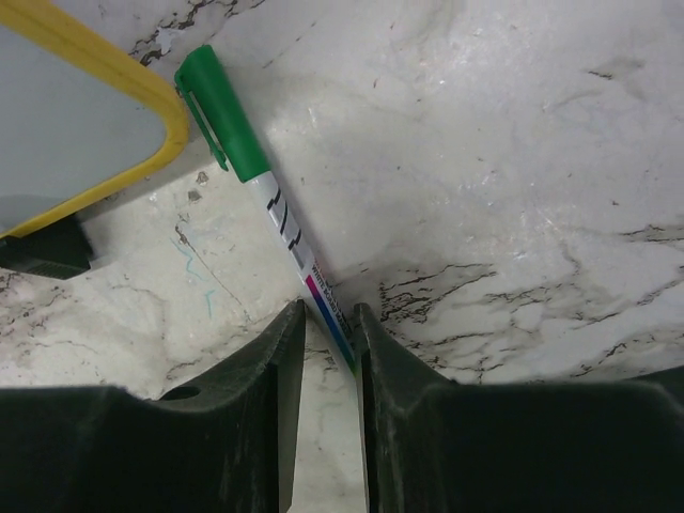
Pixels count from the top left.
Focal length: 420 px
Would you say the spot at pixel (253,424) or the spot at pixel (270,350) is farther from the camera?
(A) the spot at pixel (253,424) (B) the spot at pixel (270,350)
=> B
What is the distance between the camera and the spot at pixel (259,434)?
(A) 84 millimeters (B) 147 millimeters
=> A
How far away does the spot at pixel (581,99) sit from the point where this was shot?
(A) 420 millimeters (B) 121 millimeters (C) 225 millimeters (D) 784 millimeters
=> B
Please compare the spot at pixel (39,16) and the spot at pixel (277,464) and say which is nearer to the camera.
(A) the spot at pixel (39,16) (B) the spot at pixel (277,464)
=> A
